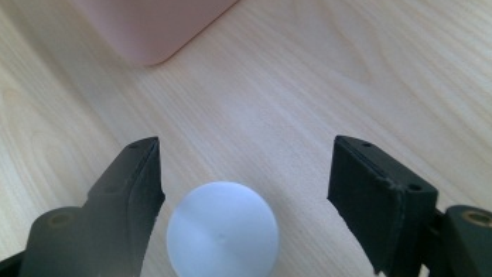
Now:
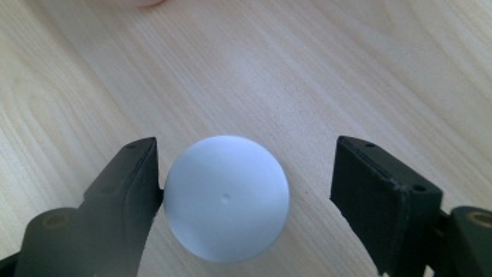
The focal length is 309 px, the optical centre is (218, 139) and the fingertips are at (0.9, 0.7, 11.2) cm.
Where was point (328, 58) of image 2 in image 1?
[315, 107]
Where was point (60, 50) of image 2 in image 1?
[74, 104]
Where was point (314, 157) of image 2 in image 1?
[306, 197]
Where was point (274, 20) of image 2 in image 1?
[265, 74]
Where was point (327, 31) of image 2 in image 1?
[312, 83]
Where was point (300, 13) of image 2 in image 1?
[288, 67]
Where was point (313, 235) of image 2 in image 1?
[309, 273]
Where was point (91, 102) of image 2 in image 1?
[101, 151]
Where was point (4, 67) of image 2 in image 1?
[24, 120]
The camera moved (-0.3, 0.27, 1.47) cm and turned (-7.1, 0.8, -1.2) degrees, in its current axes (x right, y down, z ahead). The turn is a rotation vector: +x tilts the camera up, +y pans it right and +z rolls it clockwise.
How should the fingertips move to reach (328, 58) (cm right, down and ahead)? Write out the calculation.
Same point in image 1: (315, 107)
Lens distortion: small
Corrected for the turn = (315, 107) rotated by (7.1, -0.8, 1.2) degrees = (313, 70)
Shift in x = 313 - 328 = -15 px
Pixels from centre = 313 - 218 = 95 px
Depth = (focal length · move right - pixels from centre · move ahead) / shift = (309 · (-0.3) - 95 · 1.47) / (-15) = (-92.7 - 139.65) / (-15) = -232.35 / (-15) = 15.5 cm
Right of the camera = (x - centre x) · depth / focal length = (328 - 218) · 15.5 / 309 = 5.5 cm
Down from the camera = (y - centre y) · depth / focal length = (58 - 139) · 15.5 / 309 = -4.1 cm
From the fingertips = (right, down, depth) - fingertips = (5.5, -4.1, 15.5) - (0.9, 0.7, 11.2) = (4.6, -4.8, 4.3) cm
If I closed now, would that point be between the fingertips? no
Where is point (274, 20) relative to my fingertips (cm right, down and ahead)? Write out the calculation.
Same point in image 1: (265, 74)
Lens distortion: small
Corrected for the turn = (265, 74) rotated by (7.1, -0.8, 1.2) degrees = (264, 34)
Shift in y = 34 - 20 = 14 px
Pixels from centre = 34 - 139 = -105 px
Depth = (focal length · move down - pixels from centre · move ahead) / shift = (309 · 0.27 - (-105) · 1.47) / 14 = (83.43 - (-154.35)) / 14 = 237.78 / 14 = 17.0 cm
Right of the camera = (x - centre x) · depth / focal length = (274 - 218) · 17.0 / 309 = 3.1 cm
Down from the camera = (y - centre y) · depth / focal length = (20 - 139) · 17.0 / 309 = -6.5 cm
From the fingertips = (right, down, depth) - fingertips = (3.1, -6.5, 17.0) - (0.9, 0.7, 11.2) = (2.2, -7.2, 5.8) cm
If I closed now, would that point be between the fingertips? no
